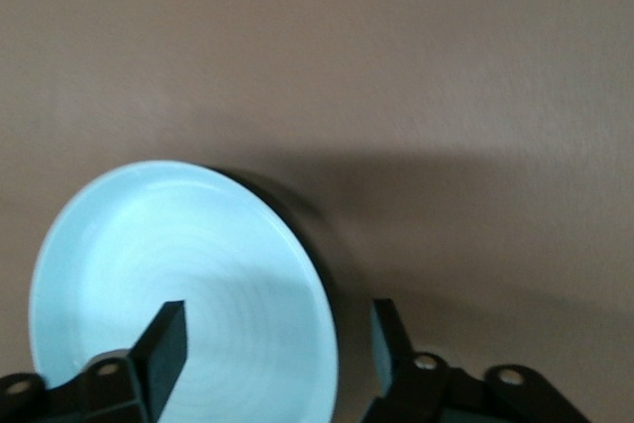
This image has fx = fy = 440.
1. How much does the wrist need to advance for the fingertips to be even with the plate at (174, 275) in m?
about 0.081 m
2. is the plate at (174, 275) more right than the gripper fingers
no
